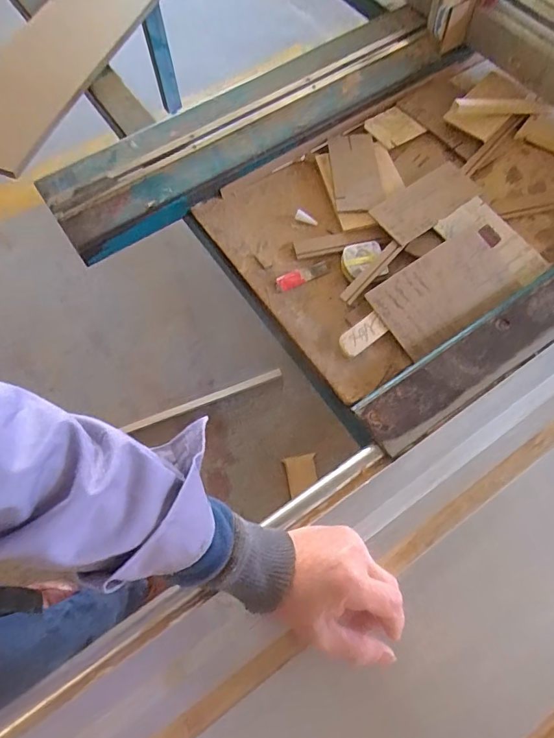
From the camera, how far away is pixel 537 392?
1.635 feet

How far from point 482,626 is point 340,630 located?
0.460 feet

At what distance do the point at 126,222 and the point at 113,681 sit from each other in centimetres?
50.9

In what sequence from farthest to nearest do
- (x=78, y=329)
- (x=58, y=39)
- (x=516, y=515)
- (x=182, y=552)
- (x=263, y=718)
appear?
(x=78, y=329) > (x=58, y=39) > (x=516, y=515) > (x=263, y=718) > (x=182, y=552)

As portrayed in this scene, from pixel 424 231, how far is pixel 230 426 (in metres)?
0.852

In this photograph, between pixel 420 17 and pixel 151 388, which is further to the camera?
pixel 151 388

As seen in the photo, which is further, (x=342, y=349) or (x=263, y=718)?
(x=342, y=349)

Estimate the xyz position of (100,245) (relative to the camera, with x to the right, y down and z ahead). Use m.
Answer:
(-0.228, -0.160, 0.604)

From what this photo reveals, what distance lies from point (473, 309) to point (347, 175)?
26.9cm

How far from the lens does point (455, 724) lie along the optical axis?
387 mm

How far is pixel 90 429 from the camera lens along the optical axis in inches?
13.49

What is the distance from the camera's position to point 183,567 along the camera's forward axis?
356mm

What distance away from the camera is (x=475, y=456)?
0.474 m

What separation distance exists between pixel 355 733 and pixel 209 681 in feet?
0.427

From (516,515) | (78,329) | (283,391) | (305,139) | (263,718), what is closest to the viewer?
(263,718)

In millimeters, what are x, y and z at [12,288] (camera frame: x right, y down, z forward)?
(-858, -262, 1512)

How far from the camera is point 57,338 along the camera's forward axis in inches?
59.43

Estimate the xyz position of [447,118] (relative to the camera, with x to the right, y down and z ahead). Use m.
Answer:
(0.248, -0.364, 0.675)

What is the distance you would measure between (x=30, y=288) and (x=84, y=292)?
0.183 m

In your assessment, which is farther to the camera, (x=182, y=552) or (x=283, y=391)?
(x=283, y=391)

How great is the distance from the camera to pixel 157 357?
148.3 cm

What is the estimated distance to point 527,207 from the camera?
24.88 inches

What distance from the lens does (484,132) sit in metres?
0.672
